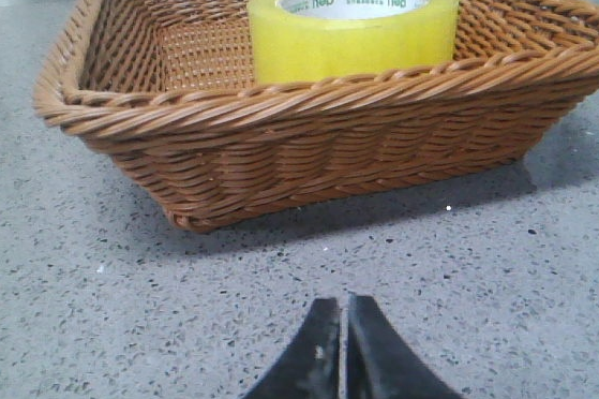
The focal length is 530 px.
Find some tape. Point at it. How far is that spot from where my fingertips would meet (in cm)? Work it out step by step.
Where the fingertips would meet: pixel (338, 360), depth: about 11.6 cm
Tape: pixel (353, 29), depth: about 23.4 cm
Ahead = object depth - fingertip depth = 23.4 - 11.6 = 11.8 cm
Right of the fingertips: about 0.6 cm
Down from the fingertips: about -11.3 cm
Total distance = sqrt(ahead^2 + right^2 + down^2) = sqrt(11.8^2 + 0.6^2 + (-11.3)^2) = 16.3 cm
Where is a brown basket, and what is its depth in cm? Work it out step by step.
Location: (319, 135)
Edge pixels: (35, 102), (577, 102)
Size in the image = 577 - 35 = 542 px
True size: about 19.7 cm
Distance from the camera = focal length * true size / size in the image = 530 * 19.7 / 542 = 19.3 cm
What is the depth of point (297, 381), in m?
0.077
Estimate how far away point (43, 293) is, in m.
0.193
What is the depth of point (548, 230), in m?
0.217
